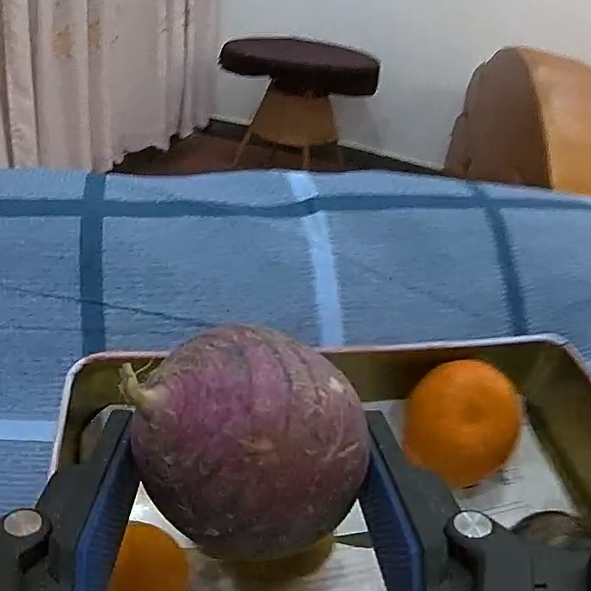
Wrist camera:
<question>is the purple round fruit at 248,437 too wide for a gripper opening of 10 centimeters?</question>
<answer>No</answer>
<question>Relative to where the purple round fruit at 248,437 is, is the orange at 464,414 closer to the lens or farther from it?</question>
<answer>Farther</answer>
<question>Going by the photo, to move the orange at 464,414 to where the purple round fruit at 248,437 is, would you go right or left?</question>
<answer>Left</answer>
